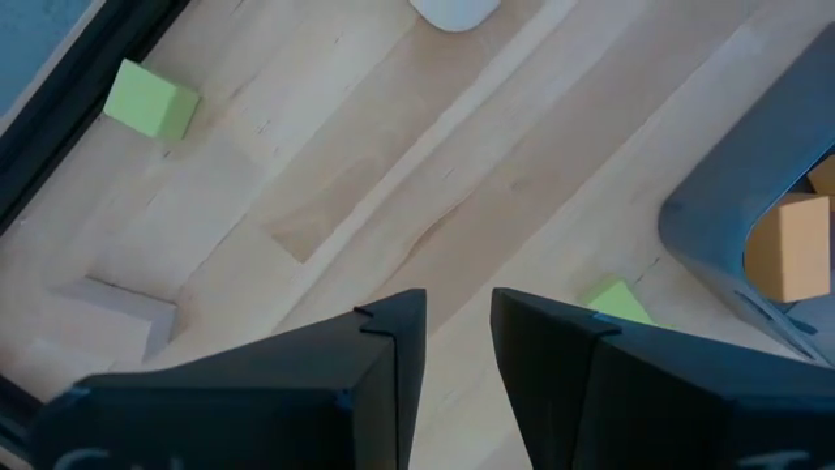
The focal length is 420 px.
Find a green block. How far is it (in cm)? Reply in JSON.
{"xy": [151, 105], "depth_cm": 22.1}
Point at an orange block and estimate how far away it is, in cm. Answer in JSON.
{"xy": [787, 250], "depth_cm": 24.6}
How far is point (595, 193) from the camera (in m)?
0.27
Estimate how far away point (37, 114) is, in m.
0.23
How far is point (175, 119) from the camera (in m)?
0.23
